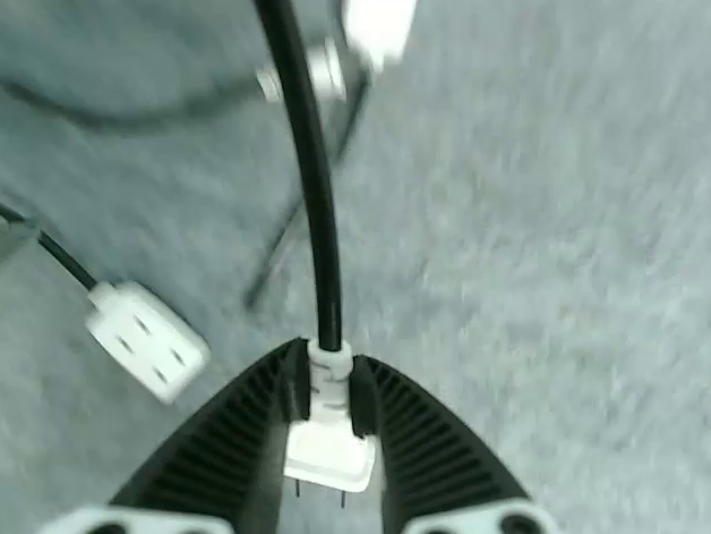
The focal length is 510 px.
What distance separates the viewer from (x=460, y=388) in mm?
264

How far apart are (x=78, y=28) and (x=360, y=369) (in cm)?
22.8

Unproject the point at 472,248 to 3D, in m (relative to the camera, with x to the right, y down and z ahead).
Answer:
(0.059, -0.009, 0.257)

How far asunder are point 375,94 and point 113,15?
0.13m

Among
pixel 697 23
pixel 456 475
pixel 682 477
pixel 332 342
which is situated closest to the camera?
pixel 456 475

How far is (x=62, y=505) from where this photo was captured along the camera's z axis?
27.1 cm

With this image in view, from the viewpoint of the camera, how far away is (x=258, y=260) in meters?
0.26

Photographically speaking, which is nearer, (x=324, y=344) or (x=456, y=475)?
(x=456, y=475)

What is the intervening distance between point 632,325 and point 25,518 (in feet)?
1.09

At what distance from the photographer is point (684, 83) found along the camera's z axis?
247 mm

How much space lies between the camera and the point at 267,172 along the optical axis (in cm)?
25.3

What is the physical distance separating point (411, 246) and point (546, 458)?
0.436 feet

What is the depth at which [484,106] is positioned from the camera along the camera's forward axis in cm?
24.9

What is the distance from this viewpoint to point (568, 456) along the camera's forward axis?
0.877 ft

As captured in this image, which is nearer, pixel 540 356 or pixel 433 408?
pixel 433 408

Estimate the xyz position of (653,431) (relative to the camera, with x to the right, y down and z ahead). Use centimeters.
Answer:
(15.7, 8.6, 26.6)

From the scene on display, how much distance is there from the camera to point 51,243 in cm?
25.4

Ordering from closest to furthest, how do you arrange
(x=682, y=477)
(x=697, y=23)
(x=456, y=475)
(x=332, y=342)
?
(x=456, y=475) < (x=332, y=342) < (x=697, y=23) < (x=682, y=477)

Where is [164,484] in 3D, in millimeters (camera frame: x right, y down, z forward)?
(-29, 33, 78)

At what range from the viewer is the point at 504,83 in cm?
24.8

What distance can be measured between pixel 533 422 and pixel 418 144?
0.510 feet

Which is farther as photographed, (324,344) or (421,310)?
(421,310)

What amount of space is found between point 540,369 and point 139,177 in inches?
8.80
